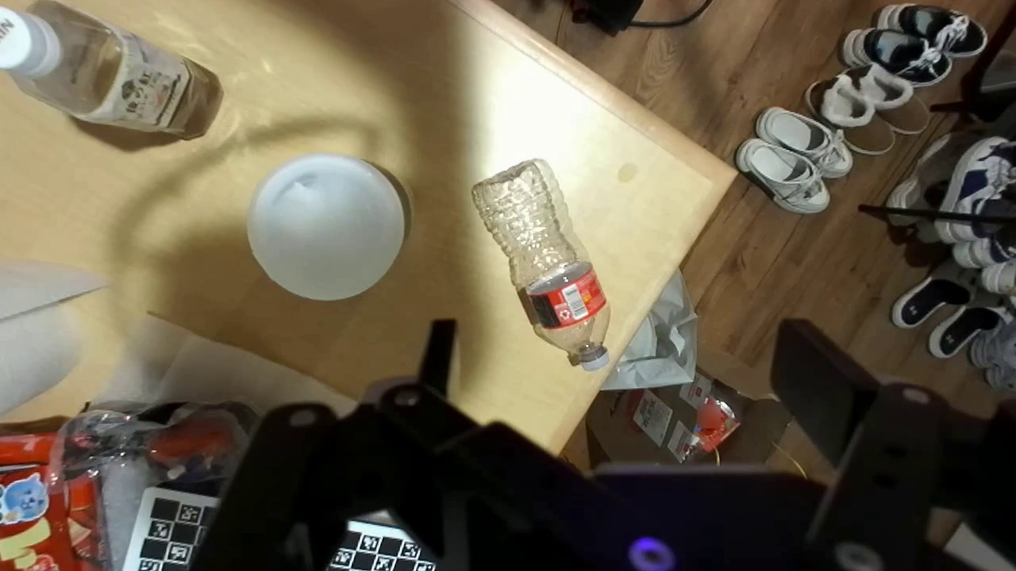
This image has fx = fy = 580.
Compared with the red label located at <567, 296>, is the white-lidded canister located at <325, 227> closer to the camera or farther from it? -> Closer.
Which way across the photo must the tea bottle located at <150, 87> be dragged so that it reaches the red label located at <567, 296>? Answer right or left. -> Right.
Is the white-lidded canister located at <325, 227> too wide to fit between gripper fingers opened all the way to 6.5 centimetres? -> Yes.
